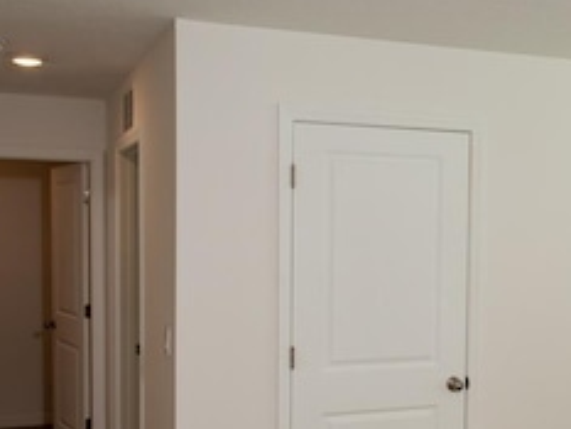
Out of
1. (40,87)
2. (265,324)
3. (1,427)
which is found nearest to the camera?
(265,324)

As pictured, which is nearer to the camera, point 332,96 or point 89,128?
point 332,96

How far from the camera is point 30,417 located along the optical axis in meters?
7.07

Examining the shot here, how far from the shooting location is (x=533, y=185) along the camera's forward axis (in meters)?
3.76

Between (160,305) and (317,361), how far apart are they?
2.31 ft

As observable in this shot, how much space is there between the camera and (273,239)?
3.41m

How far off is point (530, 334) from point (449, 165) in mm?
885

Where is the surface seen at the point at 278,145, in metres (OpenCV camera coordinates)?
(-0.02, -0.27, 3.41)

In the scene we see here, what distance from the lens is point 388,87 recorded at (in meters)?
3.56

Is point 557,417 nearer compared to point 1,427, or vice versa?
point 557,417

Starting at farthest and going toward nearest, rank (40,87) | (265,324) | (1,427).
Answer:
(1,427) → (40,87) → (265,324)

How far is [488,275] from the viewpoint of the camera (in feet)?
12.1

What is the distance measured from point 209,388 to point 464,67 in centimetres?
174

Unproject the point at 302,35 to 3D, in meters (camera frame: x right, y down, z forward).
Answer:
(0.08, -0.71, 3.45)

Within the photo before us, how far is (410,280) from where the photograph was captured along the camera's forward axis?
11.8 ft

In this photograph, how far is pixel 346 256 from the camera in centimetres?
350

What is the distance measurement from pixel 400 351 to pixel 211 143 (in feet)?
3.89

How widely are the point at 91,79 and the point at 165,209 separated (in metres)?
1.43

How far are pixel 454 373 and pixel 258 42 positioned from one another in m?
1.63

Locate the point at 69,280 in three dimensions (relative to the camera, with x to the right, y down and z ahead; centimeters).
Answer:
(-137, 44, 564)

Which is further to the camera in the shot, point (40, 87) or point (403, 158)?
point (40, 87)

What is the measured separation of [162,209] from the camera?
356cm

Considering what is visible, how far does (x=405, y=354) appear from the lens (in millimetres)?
3578
